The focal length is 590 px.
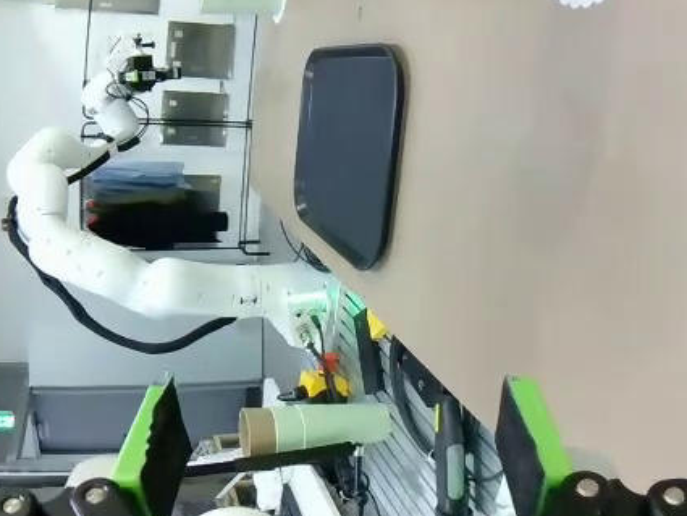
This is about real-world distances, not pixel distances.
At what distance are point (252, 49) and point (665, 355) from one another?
14.642 ft

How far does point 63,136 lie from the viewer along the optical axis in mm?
1202

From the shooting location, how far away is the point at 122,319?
4.43m

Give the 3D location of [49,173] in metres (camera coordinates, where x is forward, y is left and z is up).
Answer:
(1.091, 0.600, 0.167)

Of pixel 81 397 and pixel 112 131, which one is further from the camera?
pixel 81 397

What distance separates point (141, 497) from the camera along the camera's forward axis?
101 mm

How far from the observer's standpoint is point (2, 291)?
13.742 feet

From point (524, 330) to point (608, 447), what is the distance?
11.6cm

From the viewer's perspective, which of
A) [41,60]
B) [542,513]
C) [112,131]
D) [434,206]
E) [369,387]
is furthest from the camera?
[41,60]

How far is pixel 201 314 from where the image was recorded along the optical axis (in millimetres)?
1139

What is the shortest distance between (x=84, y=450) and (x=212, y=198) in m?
2.70

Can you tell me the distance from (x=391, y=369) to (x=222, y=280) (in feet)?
1.30

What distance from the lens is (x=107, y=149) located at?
1335mm

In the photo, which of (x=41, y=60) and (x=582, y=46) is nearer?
(x=582, y=46)

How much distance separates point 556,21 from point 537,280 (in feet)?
0.62

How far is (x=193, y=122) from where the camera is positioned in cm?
435.3

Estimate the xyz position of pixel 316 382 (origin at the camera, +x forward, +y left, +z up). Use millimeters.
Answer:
(1139, 53, -245)

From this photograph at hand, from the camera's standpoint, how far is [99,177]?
4065 millimetres

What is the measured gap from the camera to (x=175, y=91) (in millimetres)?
4245

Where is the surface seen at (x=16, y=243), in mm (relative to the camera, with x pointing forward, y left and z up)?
(1113, 688, 25)

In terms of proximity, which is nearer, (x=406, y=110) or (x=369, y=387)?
(x=406, y=110)

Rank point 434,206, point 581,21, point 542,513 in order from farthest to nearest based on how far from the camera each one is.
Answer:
point 434,206 > point 581,21 > point 542,513

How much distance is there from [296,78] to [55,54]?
3.80 meters
